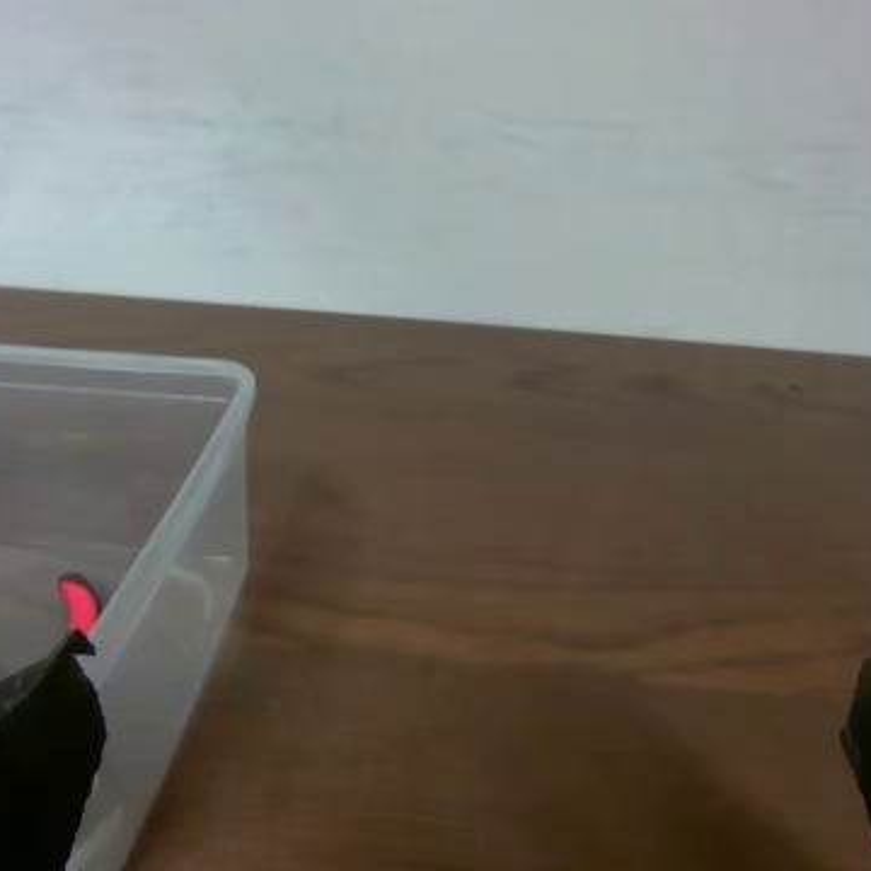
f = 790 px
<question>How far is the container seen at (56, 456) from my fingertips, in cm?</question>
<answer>About 30.1 cm</answer>
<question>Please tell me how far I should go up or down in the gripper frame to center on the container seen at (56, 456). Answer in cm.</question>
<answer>7.8 cm down</answer>
